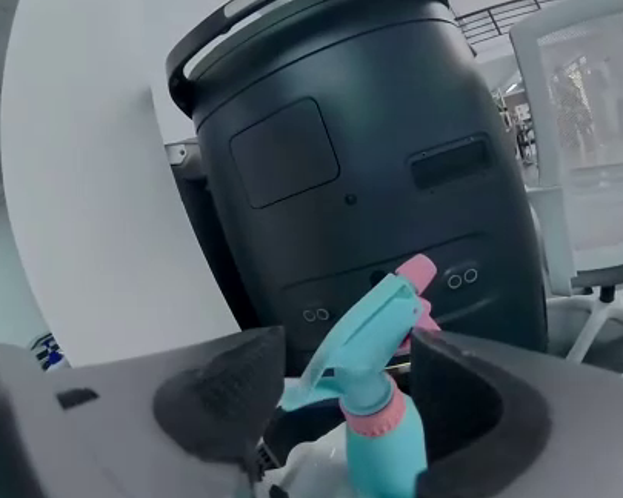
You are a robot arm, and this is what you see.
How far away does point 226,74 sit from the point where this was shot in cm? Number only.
30.4
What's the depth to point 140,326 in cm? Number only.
27.9
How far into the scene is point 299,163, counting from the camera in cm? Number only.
30.9
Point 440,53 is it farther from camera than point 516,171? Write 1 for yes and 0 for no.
0
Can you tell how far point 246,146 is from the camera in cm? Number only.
33.0
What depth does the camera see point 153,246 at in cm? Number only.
31.0
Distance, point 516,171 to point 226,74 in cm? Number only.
47.7
